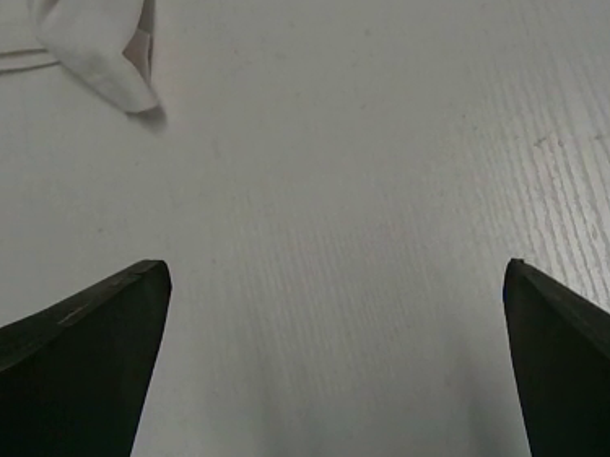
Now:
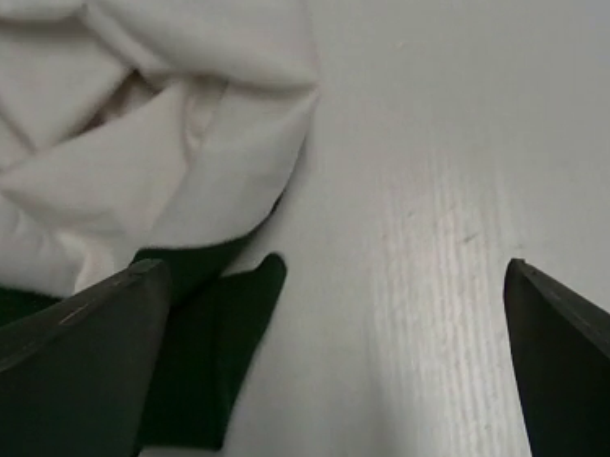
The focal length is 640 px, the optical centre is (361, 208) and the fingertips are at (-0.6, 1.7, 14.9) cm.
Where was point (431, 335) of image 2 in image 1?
[518, 246]
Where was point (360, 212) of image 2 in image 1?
[423, 137]
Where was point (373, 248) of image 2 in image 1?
[442, 170]
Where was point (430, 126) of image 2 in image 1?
[480, 34]
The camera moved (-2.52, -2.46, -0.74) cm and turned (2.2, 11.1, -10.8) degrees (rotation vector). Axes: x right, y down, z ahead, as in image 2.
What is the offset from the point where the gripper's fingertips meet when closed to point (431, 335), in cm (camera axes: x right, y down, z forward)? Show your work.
Same point in image 1: (518, 246)
Lens distortion: small
With the camera's turn undone = (518, 246) rotated by (-2.2, -11.1, 10.8) degrees = (380, 286)
Parallax in x = 380 − 431 = -51 px
Pixels from centre = 380 − 361 = 19 px
Depth = (focal length × move right − pixels from centre × move ahead) ÷ parallax = (640 × (-2.52) − 19 × (-0.74)) ÷ (-51) = (-1612.8 − (-14.06)) ÷ (-51) = -1598.74 ÷ (-51) = 31.3 cm
Right of the camera = (x − centre x) × depth ÷ focal length = (431 − 361) × 31.3 ÷ 640 = 3.4 cm
Down from the camera = (y − centre y) × depth ÷ focal length = (335 − 208) × 31.3 ÷ 640 = 6.2 cm
Offset = (right, down, depth) − fingertips = (3.4, 6.2, 31.3) − (-0.6, 1.7, 14.9) = (4.0, 4.5, 16.4) cm
Between the fingers? no
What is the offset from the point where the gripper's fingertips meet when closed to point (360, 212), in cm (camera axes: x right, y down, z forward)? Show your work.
Same point in image 1: (423, 137)
Lens distortion: small
With the camera's turn undone = (423, 137) rotated by (-2.2, -11.1, 10.8) degrees = (309, 163)
Parallax in x = 309 − 360 = -51 px
Pixels from centre = 309 − 361 = -52 px
Depth = (focal length × move right − pixels from centre × move ahead) ÷ parallax = (640 × (-2.52) − (-52) × (-0.74)) ÷ (-51) = (-1612.8 − 38.48) ÷ (-51) = -1651.28 ÷ (-51) = 32.4 cm
Right of the camera = (x − centre x) × depth ÷ focal length = (360 − 361) × 32.4 ÷ 640 = -0.1 cm
Down from the camera = (y − centre y) × depth ÷ focal length = (212 − 208) × 32.4 ÷ 640 = 0.2 cm
Offset = (right, down, depth) − fingertips = (-0.1, 0.2, 32.4) − (-0.6, 1.7, 14.9) = (0.5, -1.5, 17.5) cm
Between the fingers? no
